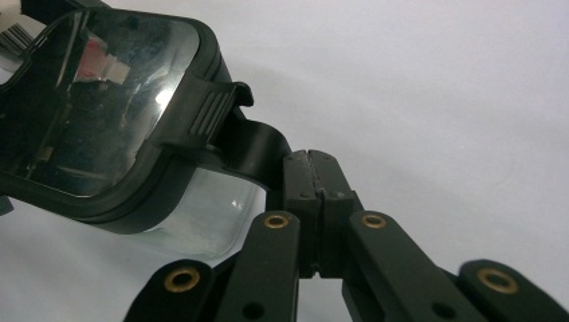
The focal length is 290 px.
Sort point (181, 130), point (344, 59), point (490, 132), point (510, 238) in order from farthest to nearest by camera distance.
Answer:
1. point (344, 59)
2. point (490, 132)
3. point (510, 238)
4. point (181, 130)

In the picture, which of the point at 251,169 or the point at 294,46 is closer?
the point at 251,169

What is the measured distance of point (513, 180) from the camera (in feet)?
0.441

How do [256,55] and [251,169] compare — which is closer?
[251,169]

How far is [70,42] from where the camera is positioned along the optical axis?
0.107m

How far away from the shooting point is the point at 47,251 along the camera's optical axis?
0.541 feet

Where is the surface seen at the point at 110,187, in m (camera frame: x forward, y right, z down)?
(0.089, -0.053, 0.008)

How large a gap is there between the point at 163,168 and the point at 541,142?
17.0cm

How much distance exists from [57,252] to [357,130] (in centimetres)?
18.3

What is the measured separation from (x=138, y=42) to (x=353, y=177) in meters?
0.112

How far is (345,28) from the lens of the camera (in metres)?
0.201

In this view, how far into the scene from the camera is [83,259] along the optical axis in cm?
15.8

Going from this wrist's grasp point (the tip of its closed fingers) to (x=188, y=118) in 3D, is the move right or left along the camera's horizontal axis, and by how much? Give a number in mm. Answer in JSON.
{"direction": "left", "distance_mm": 39}

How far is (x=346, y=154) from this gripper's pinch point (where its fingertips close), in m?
0.053

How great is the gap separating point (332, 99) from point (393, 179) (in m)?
0.061

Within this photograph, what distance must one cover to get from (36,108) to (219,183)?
0.085 metres

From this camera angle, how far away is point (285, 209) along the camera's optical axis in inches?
3.18

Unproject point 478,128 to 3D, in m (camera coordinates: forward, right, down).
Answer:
(0.150, 0.101, -0.017)

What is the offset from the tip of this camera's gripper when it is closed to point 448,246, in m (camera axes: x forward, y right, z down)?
(0.015, 0.064, 0.029)

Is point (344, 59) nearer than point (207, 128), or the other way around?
point (207, 128)

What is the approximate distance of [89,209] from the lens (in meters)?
0.088

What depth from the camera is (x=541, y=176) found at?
133mm

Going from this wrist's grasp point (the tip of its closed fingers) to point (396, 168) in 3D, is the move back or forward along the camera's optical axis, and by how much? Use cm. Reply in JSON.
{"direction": "forward", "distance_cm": 3.6}

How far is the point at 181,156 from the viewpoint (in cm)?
9.7

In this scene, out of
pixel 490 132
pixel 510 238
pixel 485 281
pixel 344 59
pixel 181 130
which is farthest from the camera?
pixel 344 59

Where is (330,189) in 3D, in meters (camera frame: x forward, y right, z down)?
(0.083, 0.014, 0.008)
